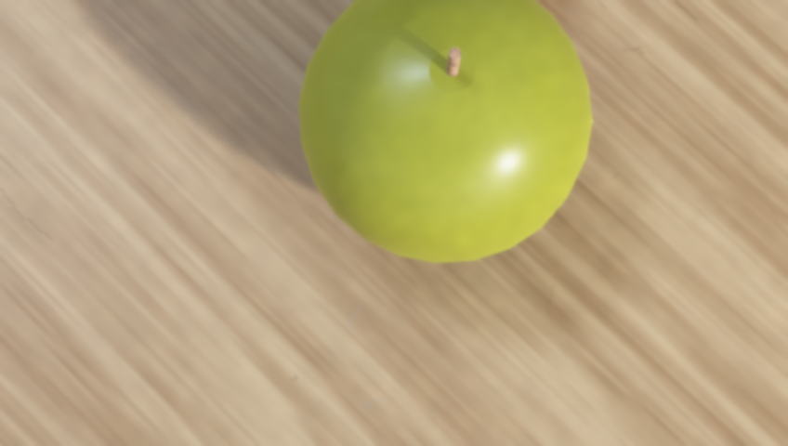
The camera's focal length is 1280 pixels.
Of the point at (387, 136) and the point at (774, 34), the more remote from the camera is the point at (774, 34).
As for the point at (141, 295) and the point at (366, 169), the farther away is the point at (141, 295).
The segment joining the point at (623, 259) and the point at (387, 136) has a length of 8.5 centimeters.
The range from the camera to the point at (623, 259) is 32.4 centimeters.
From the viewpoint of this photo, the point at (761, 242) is 32.6 centimeters away.
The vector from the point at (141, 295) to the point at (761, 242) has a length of 15.8 centimeters.
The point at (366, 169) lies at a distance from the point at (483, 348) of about 6.8 centimeters.
